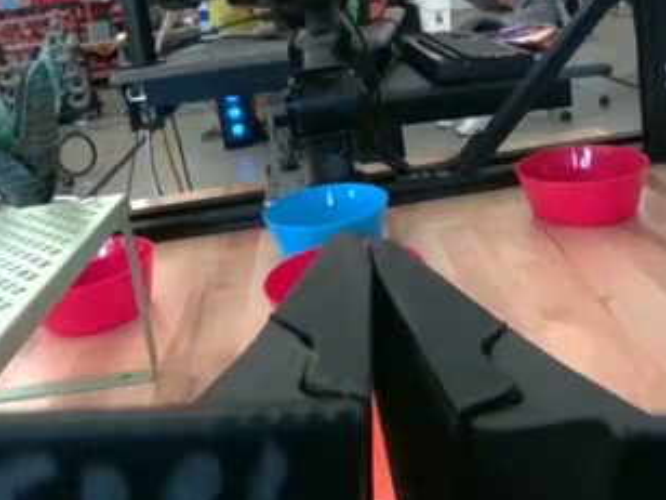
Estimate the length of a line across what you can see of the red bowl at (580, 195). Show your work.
True size ≈ 11.6 cm
Edge pixels: (522, 186), (641, 186)
Apparent size = 641 - 522 = 119 px
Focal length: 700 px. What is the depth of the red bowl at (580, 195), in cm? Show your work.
Distance = focal length * true size / apparent size = 700 * 11.6 / 119 = 68.2 cm
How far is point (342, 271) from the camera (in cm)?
9.0
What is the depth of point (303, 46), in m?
0.74
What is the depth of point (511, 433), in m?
0.05
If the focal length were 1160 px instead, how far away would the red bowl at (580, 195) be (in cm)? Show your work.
Distance = focal length * true size / apparent size = 1160 * 11.6 / 119 = 113.1 cm
